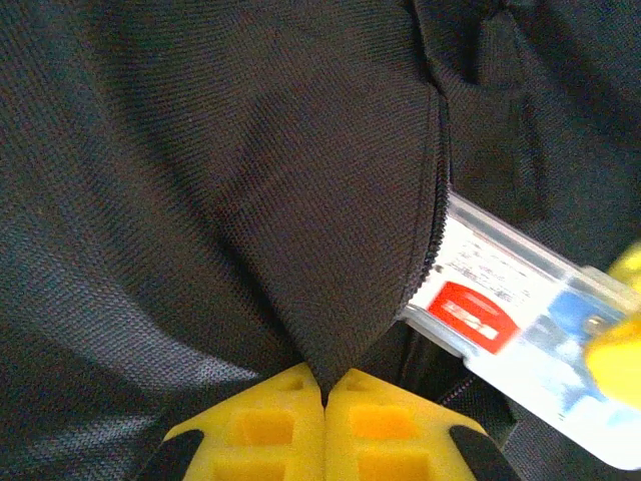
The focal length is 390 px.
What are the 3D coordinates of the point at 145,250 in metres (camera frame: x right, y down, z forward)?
(-0.035, 0.002, 0.078)

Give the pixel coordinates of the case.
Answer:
(521, 321)

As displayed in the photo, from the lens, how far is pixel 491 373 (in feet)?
0.358

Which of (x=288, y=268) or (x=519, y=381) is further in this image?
(x=519, y=381)

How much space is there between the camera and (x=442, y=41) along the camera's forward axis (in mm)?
123

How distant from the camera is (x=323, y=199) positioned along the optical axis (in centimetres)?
8.7

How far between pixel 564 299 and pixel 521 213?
1.58 inches

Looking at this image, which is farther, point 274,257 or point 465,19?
point 465,19

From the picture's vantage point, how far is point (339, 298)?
0.083 metres

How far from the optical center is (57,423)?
0.079 meters

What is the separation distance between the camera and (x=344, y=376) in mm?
83

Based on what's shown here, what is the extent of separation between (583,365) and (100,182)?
120 millimetres

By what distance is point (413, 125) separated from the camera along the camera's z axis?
100 mm

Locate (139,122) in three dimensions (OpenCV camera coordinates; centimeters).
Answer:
(-3.7, -2.3, 8.0)

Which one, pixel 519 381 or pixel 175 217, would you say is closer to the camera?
pixel 175 217

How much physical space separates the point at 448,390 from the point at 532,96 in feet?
0.338

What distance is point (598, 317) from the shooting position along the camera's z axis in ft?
0.325
